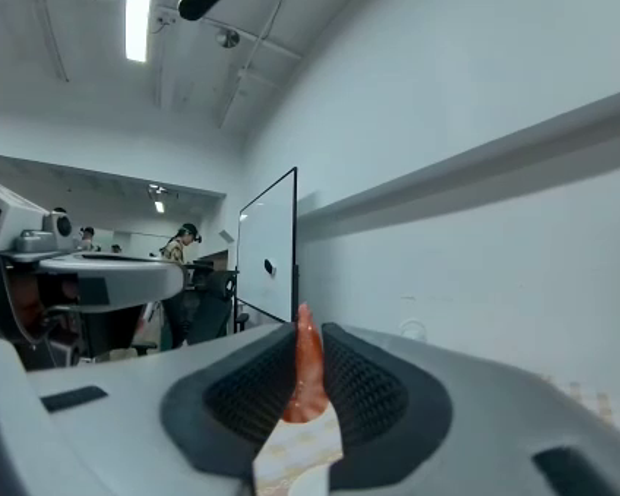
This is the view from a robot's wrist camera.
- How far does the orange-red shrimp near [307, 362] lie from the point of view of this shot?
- Approximately 10.5 centimeters.
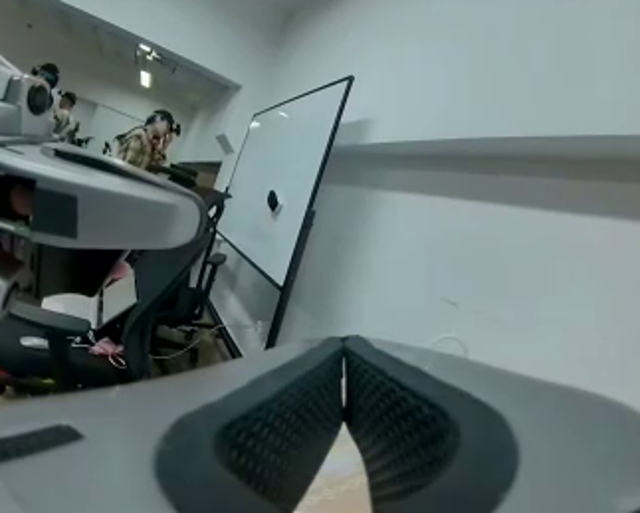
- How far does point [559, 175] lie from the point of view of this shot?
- Approximately 65.6 centimeters.
